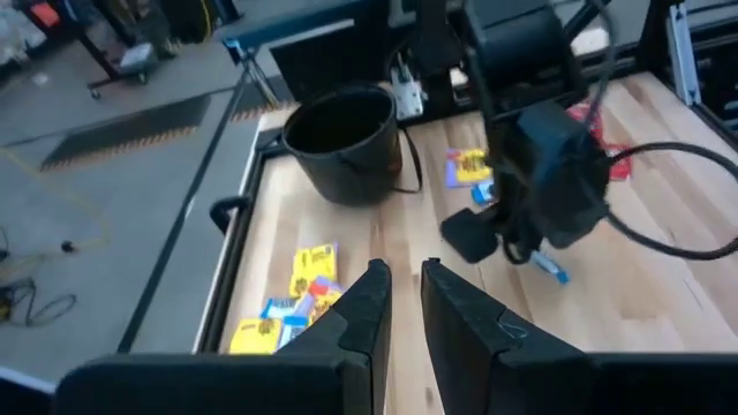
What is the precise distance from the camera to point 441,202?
56.9 centimetres

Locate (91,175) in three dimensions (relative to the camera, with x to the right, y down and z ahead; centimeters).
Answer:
(-204.7, -25.8, 269.7)

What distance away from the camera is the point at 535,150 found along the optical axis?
267mm

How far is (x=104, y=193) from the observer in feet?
8.196

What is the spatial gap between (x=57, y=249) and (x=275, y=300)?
2442 mm

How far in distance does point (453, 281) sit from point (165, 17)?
4.737 meters

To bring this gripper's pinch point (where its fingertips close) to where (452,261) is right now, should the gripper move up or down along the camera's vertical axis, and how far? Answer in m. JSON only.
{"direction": "down", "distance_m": 0.047}

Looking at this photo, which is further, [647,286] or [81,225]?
[81,225]

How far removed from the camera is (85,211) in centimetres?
240.9

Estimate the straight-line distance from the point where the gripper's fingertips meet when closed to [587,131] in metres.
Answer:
0.209

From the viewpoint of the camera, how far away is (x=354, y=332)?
0.065 m

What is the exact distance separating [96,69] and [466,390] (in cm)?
529.4

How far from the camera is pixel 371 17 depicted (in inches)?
36.60

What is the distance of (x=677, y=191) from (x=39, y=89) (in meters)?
5.761

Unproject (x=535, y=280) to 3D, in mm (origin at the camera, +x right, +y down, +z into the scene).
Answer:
(197, 84, 449)

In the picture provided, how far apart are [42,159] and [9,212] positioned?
2.069 feet

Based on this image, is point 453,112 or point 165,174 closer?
point 453,112

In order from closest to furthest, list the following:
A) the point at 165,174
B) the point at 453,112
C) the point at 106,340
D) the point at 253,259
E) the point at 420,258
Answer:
1. the point at 420,258
2. the point at 253,259
3. the point at 453,112
4. the point at 106,340
5. the point at 165,174

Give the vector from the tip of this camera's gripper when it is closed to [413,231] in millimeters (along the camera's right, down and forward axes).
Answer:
(50, 10, 439)

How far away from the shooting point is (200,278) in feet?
5.756

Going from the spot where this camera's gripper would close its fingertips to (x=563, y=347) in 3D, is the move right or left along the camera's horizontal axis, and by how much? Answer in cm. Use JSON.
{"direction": "right", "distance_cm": 2.1}

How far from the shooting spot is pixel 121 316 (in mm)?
1733

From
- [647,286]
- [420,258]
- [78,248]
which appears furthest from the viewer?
[78,248]

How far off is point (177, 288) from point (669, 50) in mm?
1918

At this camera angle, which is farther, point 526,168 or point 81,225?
point 81,225

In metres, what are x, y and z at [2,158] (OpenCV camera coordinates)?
(-3.265, -0.465, 3.273)

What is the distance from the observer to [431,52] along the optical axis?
1.928ft
